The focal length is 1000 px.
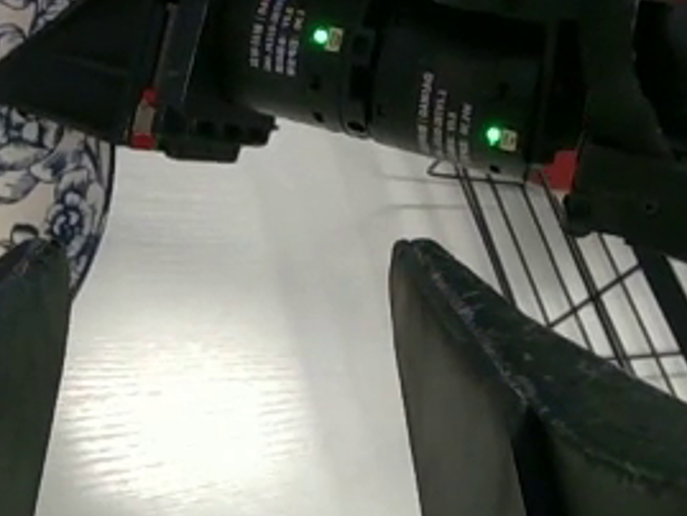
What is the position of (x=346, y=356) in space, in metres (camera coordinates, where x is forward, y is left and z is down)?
(0.511, 0.000, 0.048)

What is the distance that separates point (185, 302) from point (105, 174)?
0.079 m

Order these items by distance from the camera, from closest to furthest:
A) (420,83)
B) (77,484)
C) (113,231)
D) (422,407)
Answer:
(422,407), (420,83), (77,484), (113,231)

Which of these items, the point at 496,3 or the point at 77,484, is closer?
the point at 496,3

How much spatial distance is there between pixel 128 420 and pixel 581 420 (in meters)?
0.371

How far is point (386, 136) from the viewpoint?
29.8 cm

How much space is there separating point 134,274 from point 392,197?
17.9cm

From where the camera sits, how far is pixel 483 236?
61.0 centimetres

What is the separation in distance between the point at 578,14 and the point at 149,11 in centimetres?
13.3

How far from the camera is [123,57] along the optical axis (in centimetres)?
32.5

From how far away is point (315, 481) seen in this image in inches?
18.36

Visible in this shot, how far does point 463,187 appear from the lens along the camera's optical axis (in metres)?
0.624

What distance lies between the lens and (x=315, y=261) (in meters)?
0.531

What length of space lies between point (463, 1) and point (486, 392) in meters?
0.181

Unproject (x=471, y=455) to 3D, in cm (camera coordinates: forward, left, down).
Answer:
(9.9, -1.2, 1.9)

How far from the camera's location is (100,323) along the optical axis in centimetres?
44.5

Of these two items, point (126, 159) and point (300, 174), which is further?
point (300, 174)

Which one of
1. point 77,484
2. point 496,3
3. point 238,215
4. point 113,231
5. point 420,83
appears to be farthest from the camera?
point 238,215

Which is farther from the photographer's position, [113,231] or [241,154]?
[241,154]

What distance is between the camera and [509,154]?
27.8 cm

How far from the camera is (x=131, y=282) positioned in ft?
1.524

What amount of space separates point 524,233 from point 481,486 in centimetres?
54.7

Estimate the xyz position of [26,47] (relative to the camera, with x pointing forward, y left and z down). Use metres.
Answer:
(0.350, 0.115, -0.076)
